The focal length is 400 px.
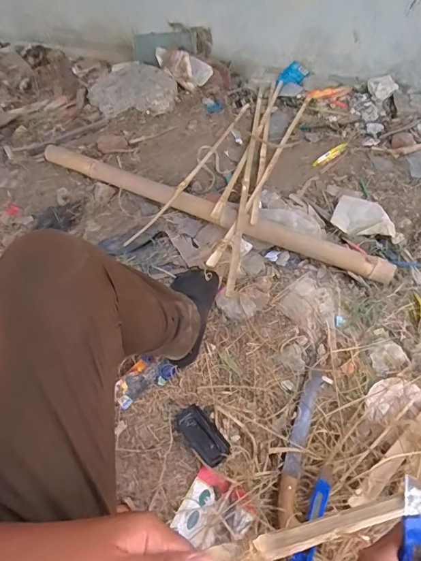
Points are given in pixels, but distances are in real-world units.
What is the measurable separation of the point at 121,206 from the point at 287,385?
612 mm

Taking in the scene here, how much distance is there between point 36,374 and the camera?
1.138 ft

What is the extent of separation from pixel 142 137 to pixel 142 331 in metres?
0.851

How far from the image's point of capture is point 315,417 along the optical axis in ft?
2.400

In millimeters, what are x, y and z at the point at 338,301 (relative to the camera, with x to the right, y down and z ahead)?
(281, 45, 863)

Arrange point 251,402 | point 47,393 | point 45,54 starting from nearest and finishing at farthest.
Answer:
1. point 47,393
2. point 251,402
3. point 45,54

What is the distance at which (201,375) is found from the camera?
2.568 feet

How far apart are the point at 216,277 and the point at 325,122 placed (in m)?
0.679

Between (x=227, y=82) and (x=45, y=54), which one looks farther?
(x=45, y=54)

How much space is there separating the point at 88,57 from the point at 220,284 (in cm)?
120.4

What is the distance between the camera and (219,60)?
1349mm

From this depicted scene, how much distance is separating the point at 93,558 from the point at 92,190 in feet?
3.073

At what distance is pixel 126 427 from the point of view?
72.0cm

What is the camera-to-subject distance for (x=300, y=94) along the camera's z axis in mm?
1316

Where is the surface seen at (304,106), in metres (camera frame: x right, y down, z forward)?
(0.304, -0.565, 1.282)

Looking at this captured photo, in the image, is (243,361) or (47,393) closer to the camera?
(47,393)

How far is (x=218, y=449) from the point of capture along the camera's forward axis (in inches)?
27.34

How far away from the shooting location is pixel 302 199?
104.8 centimetres

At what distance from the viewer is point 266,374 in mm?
786

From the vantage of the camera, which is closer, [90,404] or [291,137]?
[90,404]

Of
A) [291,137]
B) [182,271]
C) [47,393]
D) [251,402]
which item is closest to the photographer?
[47,393]

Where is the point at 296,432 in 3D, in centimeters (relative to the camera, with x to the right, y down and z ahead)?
(15.6, 27.5, 71.4)

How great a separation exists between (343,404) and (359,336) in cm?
14.9
